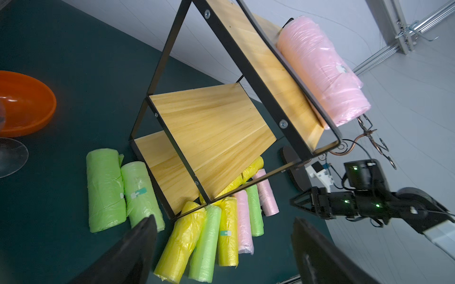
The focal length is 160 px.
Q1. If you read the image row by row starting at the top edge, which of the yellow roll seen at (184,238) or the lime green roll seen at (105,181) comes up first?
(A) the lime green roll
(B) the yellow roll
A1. A

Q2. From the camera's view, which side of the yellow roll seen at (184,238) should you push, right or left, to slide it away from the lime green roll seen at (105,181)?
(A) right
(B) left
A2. B

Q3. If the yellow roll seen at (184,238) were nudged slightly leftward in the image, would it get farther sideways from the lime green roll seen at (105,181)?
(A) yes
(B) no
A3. B

